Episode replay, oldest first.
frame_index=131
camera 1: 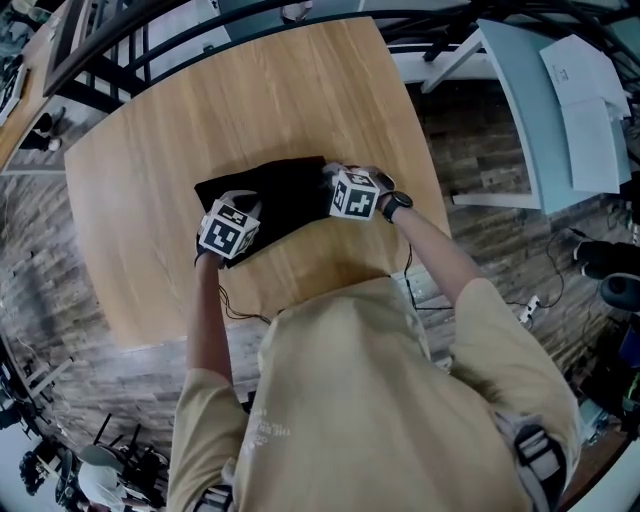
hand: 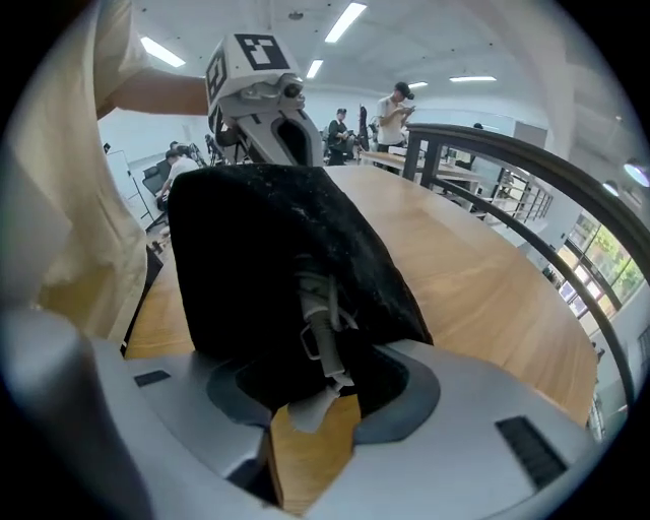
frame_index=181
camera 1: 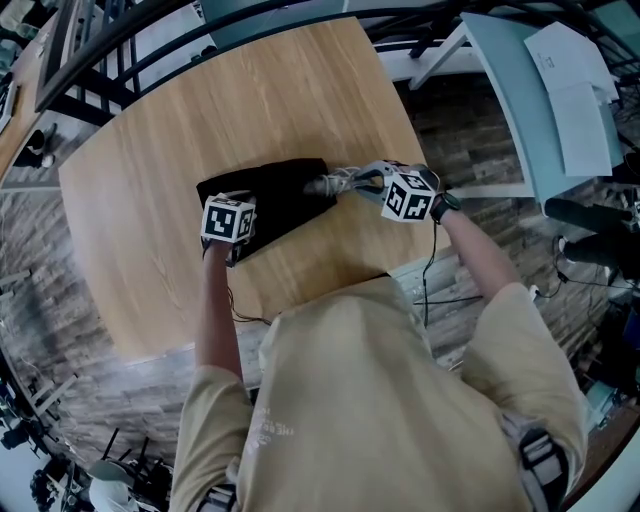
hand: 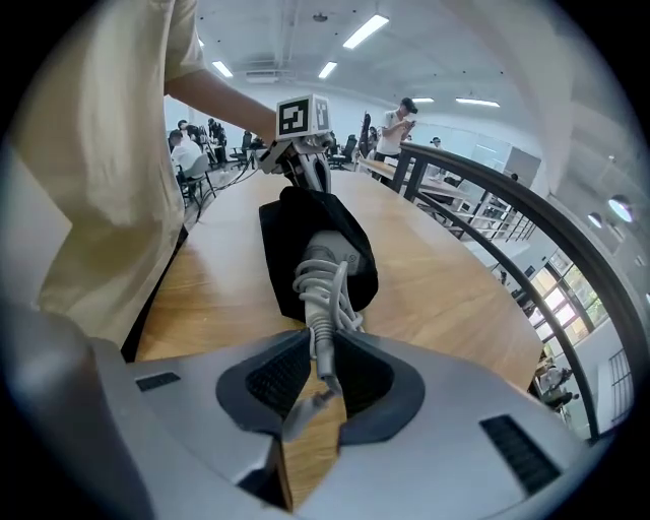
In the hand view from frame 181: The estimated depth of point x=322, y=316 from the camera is 11.3 centimeters.
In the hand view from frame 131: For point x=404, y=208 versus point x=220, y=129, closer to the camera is point x=220, y=129.
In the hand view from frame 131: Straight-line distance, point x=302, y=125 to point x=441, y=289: 27.2 centimeters.
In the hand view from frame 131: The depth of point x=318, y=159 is 16.3 centimeters.
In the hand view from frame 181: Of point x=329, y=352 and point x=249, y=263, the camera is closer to point x=329, y=352.
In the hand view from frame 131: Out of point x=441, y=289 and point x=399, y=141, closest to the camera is point x=441, y=289.
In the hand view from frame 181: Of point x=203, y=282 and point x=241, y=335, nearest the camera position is point x=241, y=335.
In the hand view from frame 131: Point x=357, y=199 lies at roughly 40.7 centimeters from the camera.
